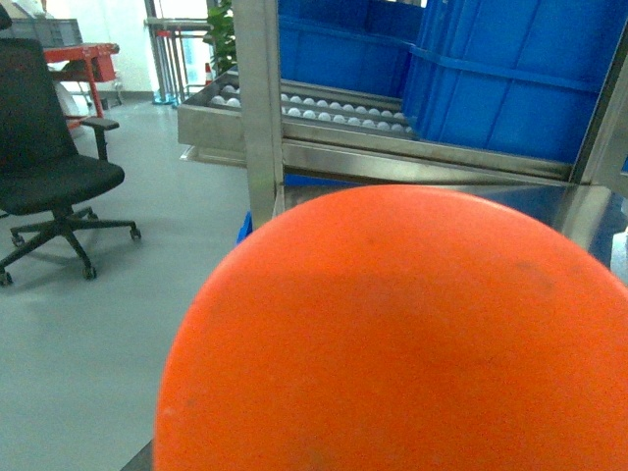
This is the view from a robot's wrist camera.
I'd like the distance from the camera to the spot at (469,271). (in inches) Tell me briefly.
Measured from the camera, the spot at (469,271) is 2.6 in away.
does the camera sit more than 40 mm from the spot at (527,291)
Yes
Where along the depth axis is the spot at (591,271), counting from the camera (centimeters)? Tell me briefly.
Along the camera's viewing axis, the spot at (591,271) is 6.9 cm out.
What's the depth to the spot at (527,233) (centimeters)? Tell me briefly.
The spot at (527,233) appears at a camera distance of 7.4 cm.
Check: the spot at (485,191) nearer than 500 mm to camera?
No
